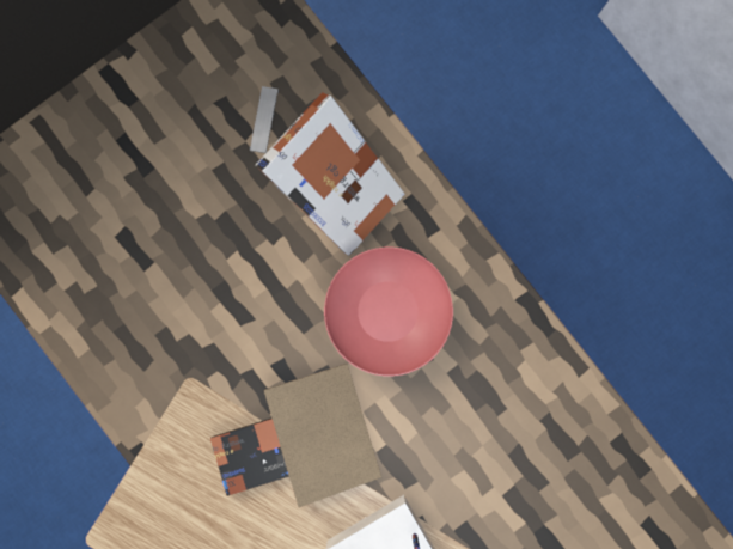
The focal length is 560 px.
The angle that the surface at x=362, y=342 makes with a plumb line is 57 deg.
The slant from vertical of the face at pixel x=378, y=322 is 90 deg.
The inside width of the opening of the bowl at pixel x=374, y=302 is 17 cm.
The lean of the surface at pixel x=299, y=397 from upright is 81 deg.
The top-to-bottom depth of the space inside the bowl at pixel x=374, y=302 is 4 cm.
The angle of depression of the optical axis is 85 deg.
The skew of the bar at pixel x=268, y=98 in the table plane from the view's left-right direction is 80 deg.
